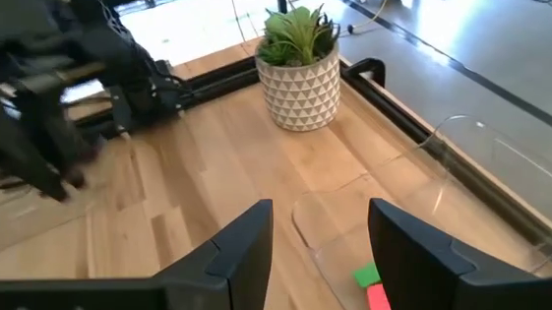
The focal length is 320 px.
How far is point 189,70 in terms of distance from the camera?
29.52 inches

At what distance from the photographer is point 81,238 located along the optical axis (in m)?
0.467

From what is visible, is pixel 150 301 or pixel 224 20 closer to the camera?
pixel 150 301

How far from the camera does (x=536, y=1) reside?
104.12 inches

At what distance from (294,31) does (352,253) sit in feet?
1.053

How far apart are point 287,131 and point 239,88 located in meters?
0.177

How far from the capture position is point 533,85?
1931 millimetres

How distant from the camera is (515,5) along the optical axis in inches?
104.41

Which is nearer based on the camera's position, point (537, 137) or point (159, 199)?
point (159, 199)

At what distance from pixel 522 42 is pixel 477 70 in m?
0.528

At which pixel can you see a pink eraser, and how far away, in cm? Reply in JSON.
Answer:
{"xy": [377, 304], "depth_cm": 33.6}

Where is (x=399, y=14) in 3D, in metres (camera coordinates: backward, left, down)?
(-2.837, -1.128, -1.279)

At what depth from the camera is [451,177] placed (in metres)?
0.447

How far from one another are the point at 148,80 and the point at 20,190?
11.03 inches

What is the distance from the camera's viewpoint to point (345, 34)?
2722 millimetres

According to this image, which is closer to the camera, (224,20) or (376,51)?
(376,51)

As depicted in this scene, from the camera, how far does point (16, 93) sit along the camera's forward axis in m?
0.211

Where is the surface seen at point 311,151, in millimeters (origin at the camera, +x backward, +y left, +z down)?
(-525, -59, -6)
